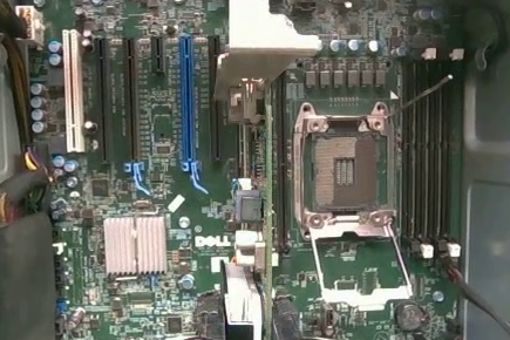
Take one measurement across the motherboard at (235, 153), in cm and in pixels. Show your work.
Physical span: about 30.5 cm
Edges: (50, 157), (458, 149)
Span in pixels = sqrt((458 - 50)^2 + (157 - 149)^2) = 408 px
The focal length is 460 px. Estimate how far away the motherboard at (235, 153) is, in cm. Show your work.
Distance = focal length * physical span / span in pixels = 460 * 30.5 / 408 = 34.4 cm
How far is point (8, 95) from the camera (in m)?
0.32
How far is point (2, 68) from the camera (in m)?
0.31
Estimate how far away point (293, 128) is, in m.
0.34
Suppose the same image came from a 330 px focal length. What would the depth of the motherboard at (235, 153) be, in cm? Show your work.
Distance = focal length * physical span / span in pixels = 330 * 30.5 / 408 = 24.7 cm
